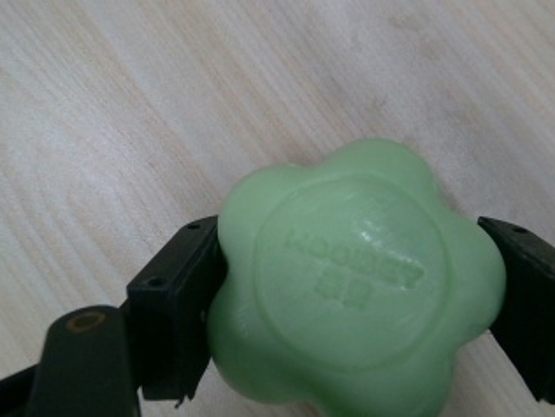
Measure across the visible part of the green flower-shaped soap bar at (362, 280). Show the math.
Physical size ≈ 5.4 cm
Endpoints: (228, 265), (501, 296)
Apparent size = √((501 - 228)² + (296 - 265)²) = 275 px
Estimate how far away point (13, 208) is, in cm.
11.7
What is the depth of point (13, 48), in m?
0.118
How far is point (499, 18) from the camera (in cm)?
12.1
